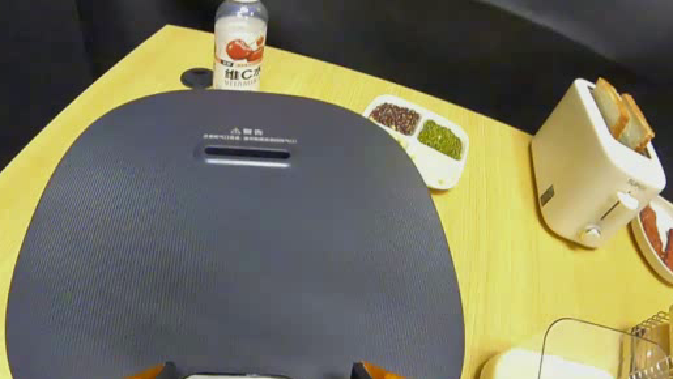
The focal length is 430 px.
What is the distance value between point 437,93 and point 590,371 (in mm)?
584

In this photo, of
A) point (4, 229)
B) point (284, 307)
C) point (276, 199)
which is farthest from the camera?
point (4, 229)

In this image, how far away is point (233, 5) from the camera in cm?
41.0

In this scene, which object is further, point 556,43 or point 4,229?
point 556,43

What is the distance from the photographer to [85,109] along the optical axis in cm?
44.9

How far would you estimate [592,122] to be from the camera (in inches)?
17.30

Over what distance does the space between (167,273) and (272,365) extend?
6.0 centimetres

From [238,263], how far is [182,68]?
0.485 meters

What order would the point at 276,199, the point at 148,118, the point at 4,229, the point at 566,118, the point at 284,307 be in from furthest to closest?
the point at 566,118, the point at 4,229, the point at 148,118, the point at 276,199, the point at 284,307

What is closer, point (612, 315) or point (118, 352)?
point (118, 352)

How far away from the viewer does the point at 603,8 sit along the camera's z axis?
558 mm

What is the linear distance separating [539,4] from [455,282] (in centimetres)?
63.9

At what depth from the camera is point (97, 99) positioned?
46.5 cm

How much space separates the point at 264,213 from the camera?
18.8 cm

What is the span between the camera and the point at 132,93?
48.9cm

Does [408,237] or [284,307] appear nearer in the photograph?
[284,307]

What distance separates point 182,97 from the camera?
23.4 cm

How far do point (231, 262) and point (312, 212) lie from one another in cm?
4.8

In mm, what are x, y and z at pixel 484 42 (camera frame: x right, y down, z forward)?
(262, -287, 652)

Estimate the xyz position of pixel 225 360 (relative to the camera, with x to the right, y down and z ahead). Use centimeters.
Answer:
(-4.0, 7.2, 13.9)

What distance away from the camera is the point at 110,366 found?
12.6cm

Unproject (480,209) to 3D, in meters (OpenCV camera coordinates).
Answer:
(0.176, 0.026, 0.486)

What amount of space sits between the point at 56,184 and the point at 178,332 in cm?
10.8
